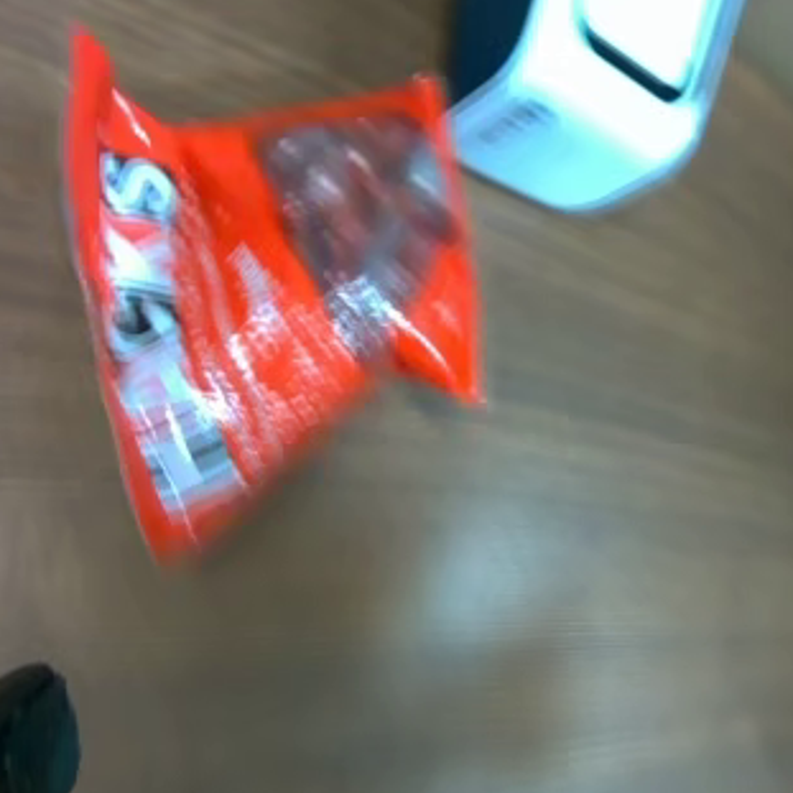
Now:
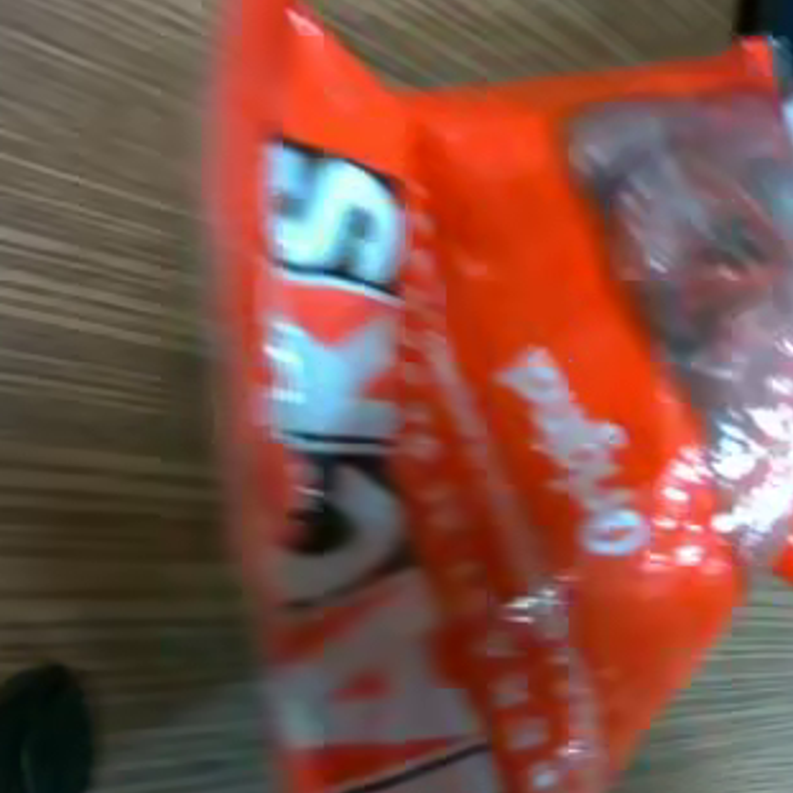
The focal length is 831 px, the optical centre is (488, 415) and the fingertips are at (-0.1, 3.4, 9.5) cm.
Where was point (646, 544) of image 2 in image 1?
[292, 332]
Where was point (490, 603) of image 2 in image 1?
[214, 355]
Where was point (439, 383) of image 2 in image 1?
[197, 263]
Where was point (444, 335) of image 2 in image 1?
[201, 245]
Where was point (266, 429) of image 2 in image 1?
[105, 277]
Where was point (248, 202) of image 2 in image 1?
[91, 181]
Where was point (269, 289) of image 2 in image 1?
[103, 217]
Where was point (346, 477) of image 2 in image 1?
[149, 304]
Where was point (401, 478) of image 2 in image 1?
[177, 304]
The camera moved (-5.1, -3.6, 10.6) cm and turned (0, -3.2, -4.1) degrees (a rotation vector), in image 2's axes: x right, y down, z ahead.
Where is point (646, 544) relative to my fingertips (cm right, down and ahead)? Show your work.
In image 1: (292, 332)
Lens distortion: small
With the camera's turn undone = (292, 332) rotated by (0, 3.2, 4.1) degrees = (347, 321)
Shift in x = 347 - 646 = -299 px
Pixels from centre = 347 - 488 = -141 px
Depth = (focal length · move right - pixels from centre · move ahead) / shift = (831 · (-5.1) - (-141) · 10.6) / (-299) = (-4238.1 - (-1494.6)) / (-299) = -2743.5 / (-299) = 9.2 cm
Right of the camera = (x - centre x) · depth / focal length = (646 - 488) · 9.2 / 831 = 1.7 cm
Down from the camera = (y - centre y) · depth / focal length = (544 - 415) · 9.2 / 831 = 1.4 cm
From the fingertips = (right, down, depth) - fingertips = (1.7, 1.4, 9.2) - (-0.1, 3.4, 9.5) = (1.8, -2.0, -0.3) cm
Is that point where the fingertips would close? no
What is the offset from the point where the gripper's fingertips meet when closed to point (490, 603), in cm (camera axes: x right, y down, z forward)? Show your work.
In image 1: (214, 355)
Lens distortion: small
With the camera's turn undone = (214, 355) rotated by (0, 3.2, 4.1) degrees = (269, 339)
Shift in y = 339 - 603 = -264 px
Pixels from centre = 339 - 415 = -76 px
Depth = (focal length · move down - pixels from centre · move ahead) / shift = (831 · (-3.6) - (-76) · 10.6) / (-264) = (-2991.6 - (-805.6)) / (-264) = -2186 / (-264) = 8.3 cm
Right of the camera = (x - centre x) · depth / focal length = (490 - 488) · 8.3 / 831 = 0.0 cm
Down from the camera = (y - centre y) · depth / focal length = (603 - 415) · 8.3 / 831 = 1.9 cm
From the fingertips = (right, down, depth) - fingertips = (0.0, 1.9, 8.3) - (-0.1, 3.4, 9.5) = (0.1, -1.5, -1.2) cm
Is that point where the fingertips would close? no
